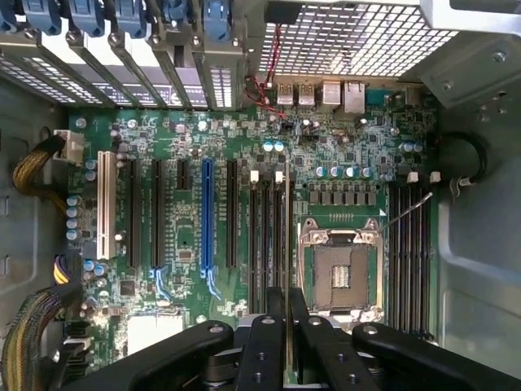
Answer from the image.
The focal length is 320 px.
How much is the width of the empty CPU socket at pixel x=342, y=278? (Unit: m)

0.047 metres.

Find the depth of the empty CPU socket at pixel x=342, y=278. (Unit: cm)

28.1 centimetres.

